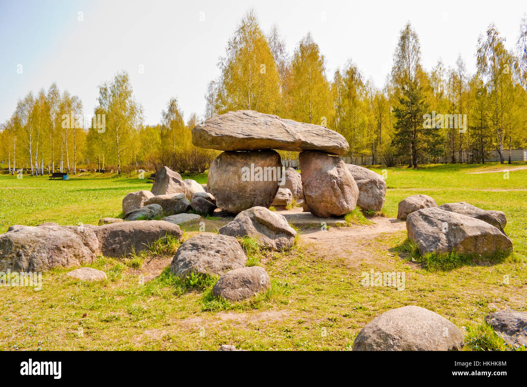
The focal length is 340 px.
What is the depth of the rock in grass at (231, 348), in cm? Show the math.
Endpoints: (217, 349), (246, 349)
Physical size ≈ 30.4 cm
Size in pixels = 246 - 217 = 29 px
Depth = focal length * physical size / size in pixels = 340 * 30.4 / 29 = 356.4 cm
